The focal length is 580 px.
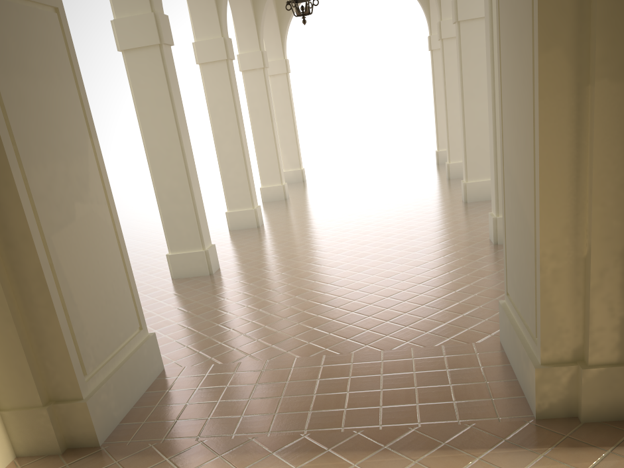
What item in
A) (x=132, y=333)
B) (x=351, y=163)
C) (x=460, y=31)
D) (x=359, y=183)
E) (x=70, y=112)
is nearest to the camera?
(x=70, y=112)

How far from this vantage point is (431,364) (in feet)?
17.3

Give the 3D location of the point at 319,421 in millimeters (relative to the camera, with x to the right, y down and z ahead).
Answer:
(64, 1518, 4554)

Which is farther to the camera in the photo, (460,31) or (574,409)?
(460,31)

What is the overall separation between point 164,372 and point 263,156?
11.6 m

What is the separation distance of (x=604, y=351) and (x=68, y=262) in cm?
414

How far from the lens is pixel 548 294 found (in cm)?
399

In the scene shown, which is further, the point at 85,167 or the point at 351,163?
the point at 351,163

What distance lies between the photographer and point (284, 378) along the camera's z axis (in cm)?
545

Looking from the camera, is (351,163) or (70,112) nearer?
(70,112)

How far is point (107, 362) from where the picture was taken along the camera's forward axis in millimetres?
5120

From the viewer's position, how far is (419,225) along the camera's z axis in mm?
11295

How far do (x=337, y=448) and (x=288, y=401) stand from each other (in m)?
0.94

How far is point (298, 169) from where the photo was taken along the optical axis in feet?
68.6

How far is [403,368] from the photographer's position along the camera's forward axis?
5304 mm

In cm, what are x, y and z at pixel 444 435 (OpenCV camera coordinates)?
(98, 148, 411)

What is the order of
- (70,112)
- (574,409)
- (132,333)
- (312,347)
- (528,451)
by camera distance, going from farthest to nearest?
1. (312,347)
2. (132,333)
3. (70,112)
4. (574,409)
5. (528,451)

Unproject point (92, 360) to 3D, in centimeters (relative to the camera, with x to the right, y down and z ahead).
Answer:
(-187, 107, 487)

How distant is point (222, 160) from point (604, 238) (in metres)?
10.4

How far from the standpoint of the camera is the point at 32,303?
4.50m

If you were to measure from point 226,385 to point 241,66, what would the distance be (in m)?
12.6

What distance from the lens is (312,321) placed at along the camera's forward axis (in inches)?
271

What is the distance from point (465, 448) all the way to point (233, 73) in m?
10.8
